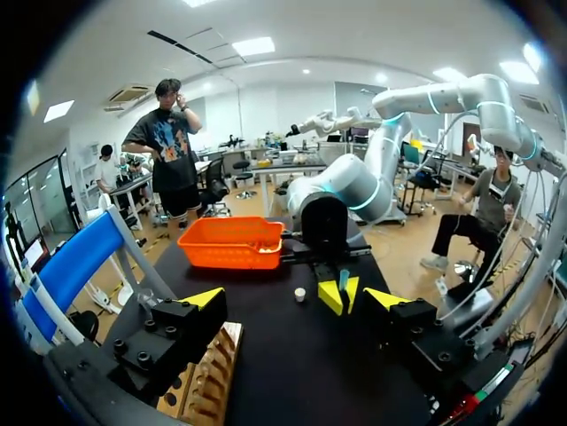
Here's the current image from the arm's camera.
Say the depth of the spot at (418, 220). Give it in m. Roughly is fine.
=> 2.2
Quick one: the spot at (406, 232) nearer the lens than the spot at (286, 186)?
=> Yes
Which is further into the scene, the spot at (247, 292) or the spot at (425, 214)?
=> spot at (425, 214)
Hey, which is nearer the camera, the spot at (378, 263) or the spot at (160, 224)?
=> spot at (378, 263)
